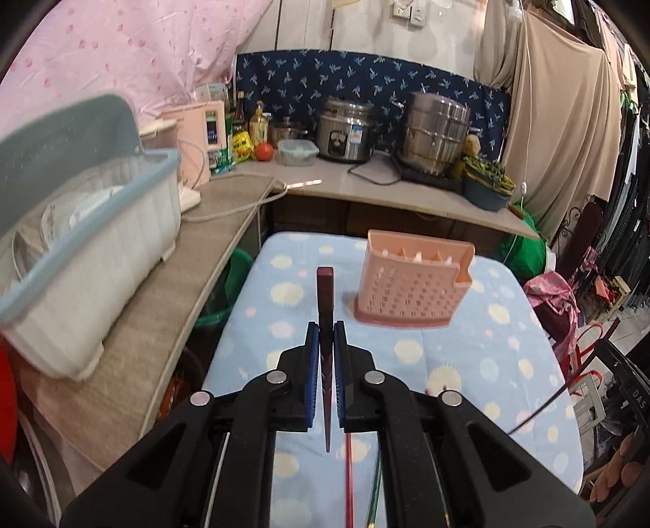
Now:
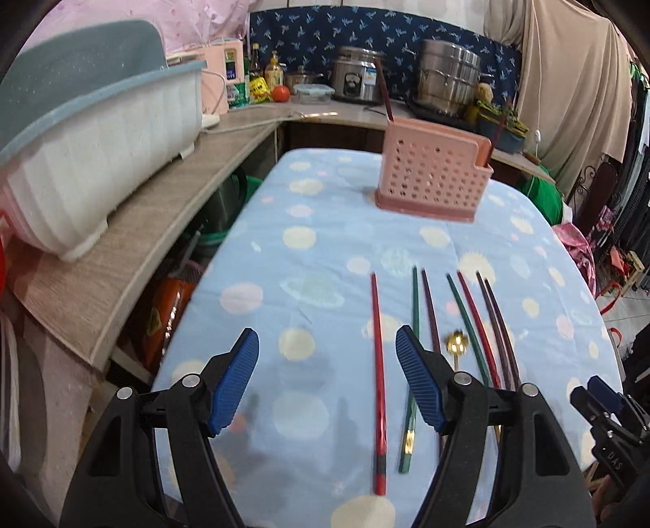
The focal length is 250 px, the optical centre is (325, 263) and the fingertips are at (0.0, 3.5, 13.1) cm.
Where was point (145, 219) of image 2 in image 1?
[139, 350]
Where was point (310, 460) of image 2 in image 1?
out of view
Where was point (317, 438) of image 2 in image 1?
out of view
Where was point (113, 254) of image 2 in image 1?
[117, 386]
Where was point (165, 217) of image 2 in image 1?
[158, 353]
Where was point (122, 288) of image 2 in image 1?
[137, 430]
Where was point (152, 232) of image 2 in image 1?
[150, 370]
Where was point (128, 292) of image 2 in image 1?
[143, 433]
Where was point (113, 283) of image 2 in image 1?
[126, 421]
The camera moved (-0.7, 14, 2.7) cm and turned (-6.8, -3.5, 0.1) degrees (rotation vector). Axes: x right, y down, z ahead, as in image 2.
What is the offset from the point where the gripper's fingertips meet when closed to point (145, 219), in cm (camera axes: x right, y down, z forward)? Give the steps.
In image 1: (139, 350)
Lens distortion: too large to triangulate
Depth ~ 25.0 cm
Right of the camera ~ -22.5 cm
Down from the camera ~ -5.4 cm
Offset = (right, down, depth) - fingertips = (-22.5, -5.4, 25.0) - (0.0, 3.5, 13.1) = (-22.5, -8.9, 11.9) cm
If I closed now, would that point be between the fingertips? no
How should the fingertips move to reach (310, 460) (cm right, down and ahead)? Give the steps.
In image 1: out of view, so can't triangulate
Depth ~ 15.5 cm
Right of the camera ~ -1.3 cm
Down from the camera ~ 15.9 cm
Offset = (right, down, depth) - fingertips = (-1.3, 15.9, 15.5) - (0.0, 3.5, 13.1) = (-1.3, 12.4, 2.4) cm
If I closed now, would that point be between the fingertips? no
